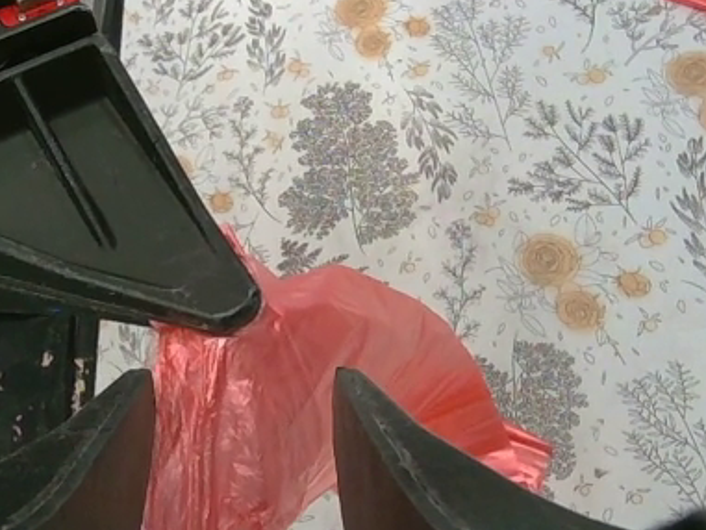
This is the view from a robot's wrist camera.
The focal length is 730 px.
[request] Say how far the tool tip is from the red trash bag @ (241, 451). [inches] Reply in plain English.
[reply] Right now, the red trash bag @ (241, 451) is 0.6 inches from the gripper tips.
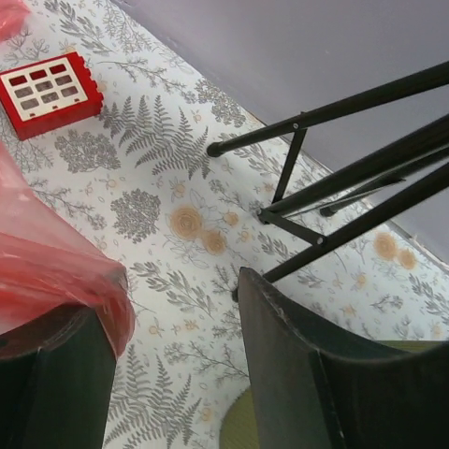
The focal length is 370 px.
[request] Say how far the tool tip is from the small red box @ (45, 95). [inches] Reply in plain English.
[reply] Right now, the small red box @ (45, 95) is 12.7 inches from the gripper tips.
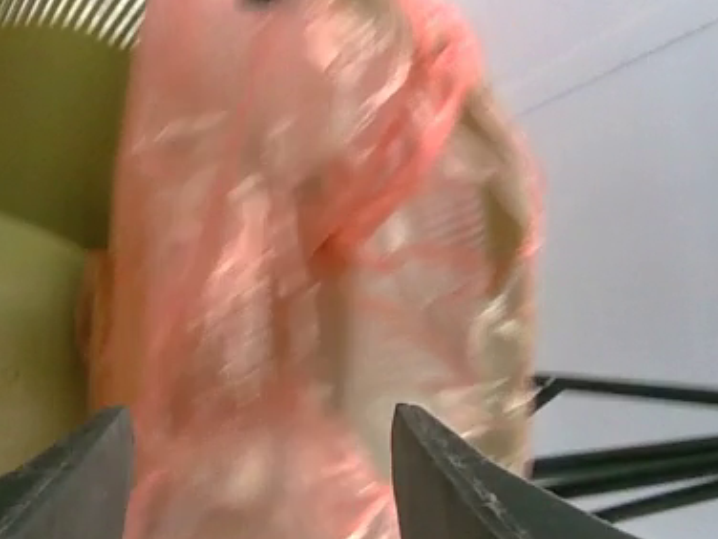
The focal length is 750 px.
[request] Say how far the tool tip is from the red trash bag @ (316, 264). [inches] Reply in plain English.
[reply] Right now, the red trash bag @ (316, 264) is 7.6 inches from the gripper tips.
